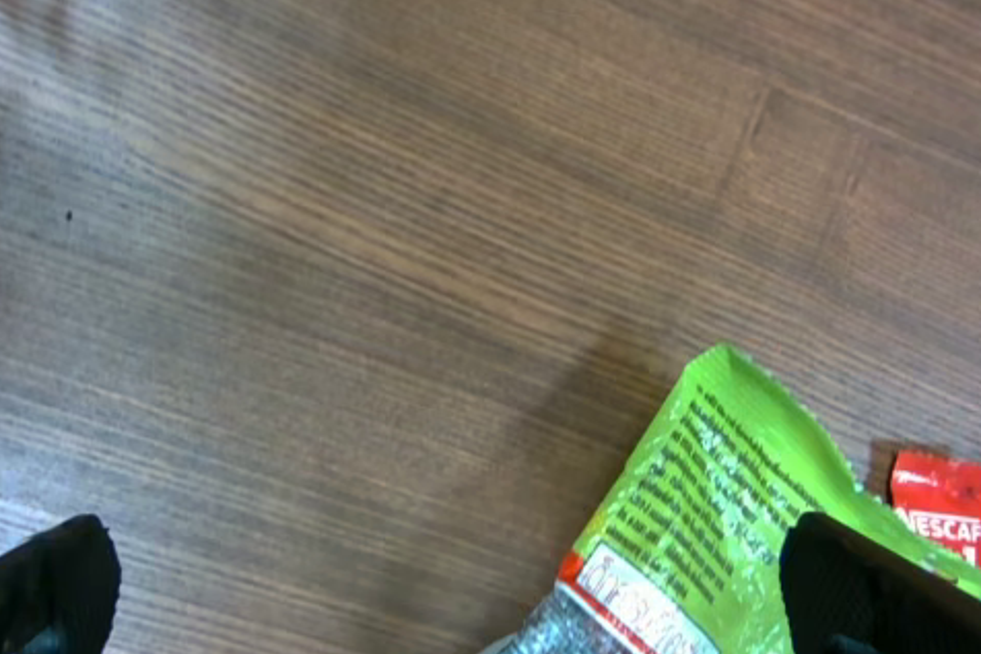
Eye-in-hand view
Input: Horizontally in the camera view, the space between the red sachet located at 942,487 and the green packet located at 664,609 lies on which side of the green packet located at 664,609, right or left?
A. left
B. right
Output: B. right
Input: Suppose someone nudged the red sachet located at 942,487 closer to the gripper. In the camera's view, would it shift left or right?
A. left
B. right
Output: A. left
Input: If this photo were printed and then turned round through a full circle, which side would the green packet located at 664,609 be on, right or left?
A. right
B. left
Output: A. right
